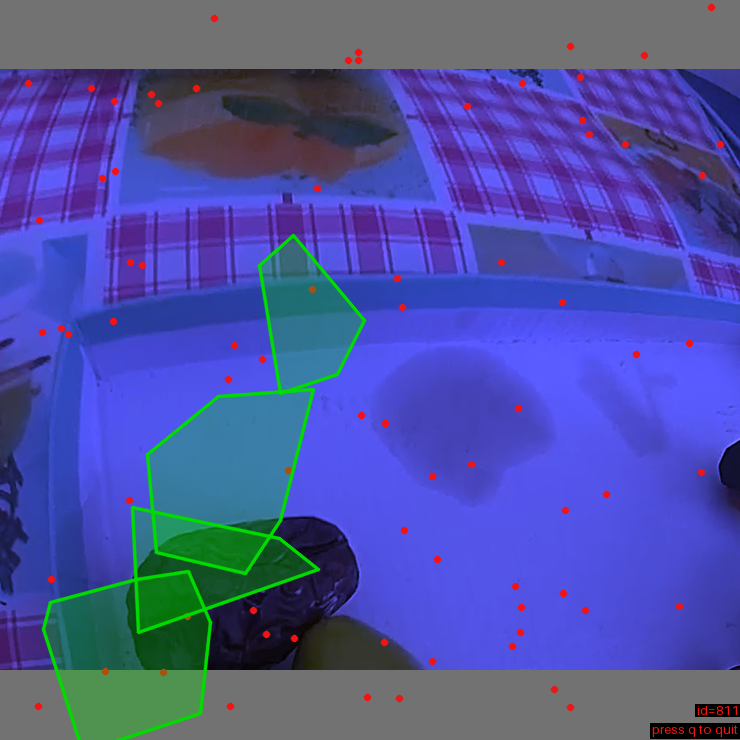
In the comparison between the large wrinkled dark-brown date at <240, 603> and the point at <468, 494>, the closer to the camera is the large wrinkled dark-brown date at <240, 603>.
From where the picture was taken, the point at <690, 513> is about 18.4 centimetres away.
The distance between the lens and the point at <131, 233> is 17.8 centimetres.
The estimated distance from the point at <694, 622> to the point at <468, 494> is 9.4 centimetres.
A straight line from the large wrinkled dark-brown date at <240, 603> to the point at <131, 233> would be 12.8 centimetres long.
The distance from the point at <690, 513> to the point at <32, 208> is 25.4 centimetres.
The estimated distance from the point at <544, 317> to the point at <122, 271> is 13.5 centimetres.
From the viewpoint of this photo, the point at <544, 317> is 18.9 centimetres away.
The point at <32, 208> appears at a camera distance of 17.5 centimetres.
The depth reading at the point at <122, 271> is 17.3 centimetres.
